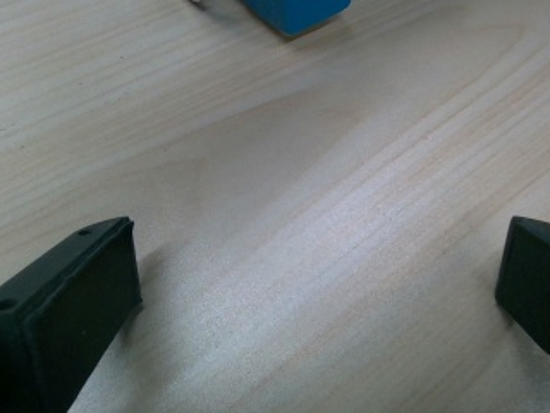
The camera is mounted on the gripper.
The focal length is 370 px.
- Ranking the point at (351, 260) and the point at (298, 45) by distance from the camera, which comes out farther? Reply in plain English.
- It's the point at (298, 45).
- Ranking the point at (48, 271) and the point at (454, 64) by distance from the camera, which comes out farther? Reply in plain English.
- It's the point at (454, 64).
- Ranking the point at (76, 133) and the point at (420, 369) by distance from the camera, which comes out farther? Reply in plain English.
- It's the point at (76, 133).
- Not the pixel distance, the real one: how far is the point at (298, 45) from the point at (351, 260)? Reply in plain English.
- approx 8.4 cm
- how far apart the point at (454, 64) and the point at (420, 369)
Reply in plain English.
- About 10.7 cm apart.
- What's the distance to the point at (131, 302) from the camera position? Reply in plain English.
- Roughly 8.9 cm from the viewpoint.
